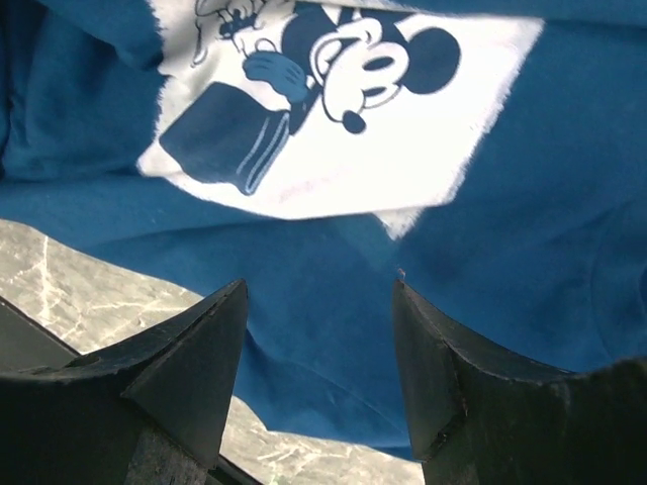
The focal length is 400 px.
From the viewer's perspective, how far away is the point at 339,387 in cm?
22.6

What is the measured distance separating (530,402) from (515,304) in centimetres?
18.1

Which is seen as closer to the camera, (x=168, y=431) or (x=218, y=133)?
(x=168, y=431)

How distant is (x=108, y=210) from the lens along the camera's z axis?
234 mm

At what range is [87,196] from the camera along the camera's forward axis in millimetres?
234

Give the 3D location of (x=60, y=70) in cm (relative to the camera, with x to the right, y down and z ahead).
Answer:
(-14.9, -9.4, 21.6)

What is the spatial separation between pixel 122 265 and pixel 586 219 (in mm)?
278

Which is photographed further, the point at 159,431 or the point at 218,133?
the point at 218,133

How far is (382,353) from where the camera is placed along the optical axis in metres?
0.227

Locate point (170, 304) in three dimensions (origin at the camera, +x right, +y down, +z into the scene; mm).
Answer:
(-115, 46, 283)

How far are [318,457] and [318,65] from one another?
0.903 feet

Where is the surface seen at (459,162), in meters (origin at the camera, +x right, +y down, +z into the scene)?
(0.060, -0.037, 0.185)

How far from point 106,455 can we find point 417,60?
176 mm

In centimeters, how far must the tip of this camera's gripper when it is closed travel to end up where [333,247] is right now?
7.1

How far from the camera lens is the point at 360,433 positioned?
0.229m

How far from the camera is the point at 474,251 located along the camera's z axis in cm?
20.2

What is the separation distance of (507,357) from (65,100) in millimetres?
261

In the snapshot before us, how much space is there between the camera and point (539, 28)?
0.537 feet

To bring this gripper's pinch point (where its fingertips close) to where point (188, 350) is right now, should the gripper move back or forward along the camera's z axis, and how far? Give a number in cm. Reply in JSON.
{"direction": "back", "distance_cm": 6.0}

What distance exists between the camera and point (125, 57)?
19.8cm

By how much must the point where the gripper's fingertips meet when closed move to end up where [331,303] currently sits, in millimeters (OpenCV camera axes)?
(5, 17, 73)

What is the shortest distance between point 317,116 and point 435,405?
14.6 centimetres

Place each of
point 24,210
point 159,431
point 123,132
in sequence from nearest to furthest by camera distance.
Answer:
point 159,431
point 123,132
point 24,210

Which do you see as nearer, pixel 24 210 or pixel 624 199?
pixel 624 199

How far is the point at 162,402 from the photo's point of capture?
0.076 meters

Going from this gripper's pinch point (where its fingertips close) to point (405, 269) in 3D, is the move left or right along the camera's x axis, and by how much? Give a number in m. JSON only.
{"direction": "right", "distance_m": 0.045}

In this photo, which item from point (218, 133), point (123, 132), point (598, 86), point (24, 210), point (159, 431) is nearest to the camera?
point (159, 431)
